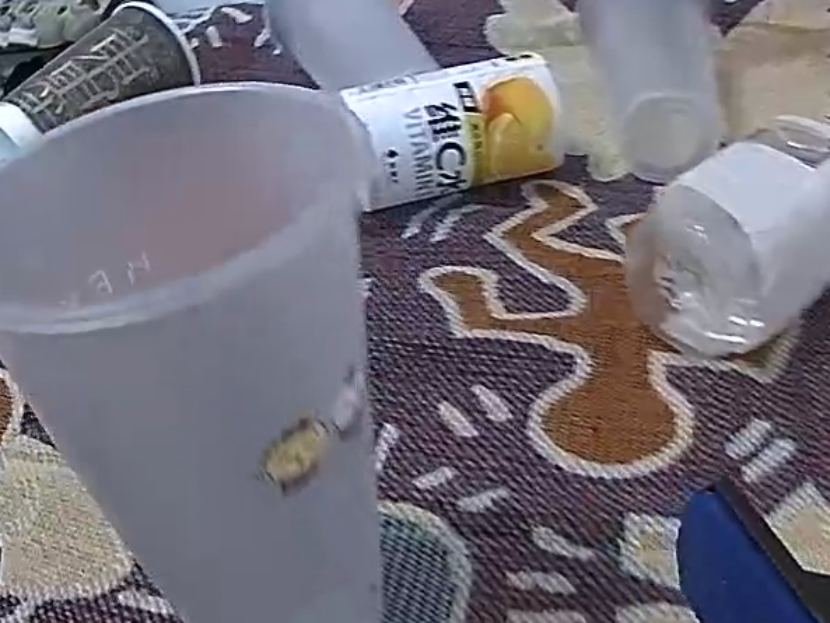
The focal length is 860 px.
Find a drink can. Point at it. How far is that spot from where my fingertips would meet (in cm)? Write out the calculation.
Where the fingertips would meet: pixel (341, 479), depth: about 12.9 cm
Drink can: pixel (486, 122), depth: about 40.9 cm
Forward = object depth - fingertip depth = 40.9 - 12.9 = 28.0 cm
Right of the fingertips: about 7.3 cm
Down from the fingertips: about -9.5 cm
Straight-line distance = sqrt(forward^2 + right^2 + down^2) = sqrt(28.0^2 + 7.3^2 + (-9.5)^2) = 30.5 cm
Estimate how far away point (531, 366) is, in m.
0.322
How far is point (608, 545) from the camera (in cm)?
24.6
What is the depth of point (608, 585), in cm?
23.3
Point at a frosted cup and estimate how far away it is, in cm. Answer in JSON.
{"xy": [252, 437], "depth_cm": 15.4}
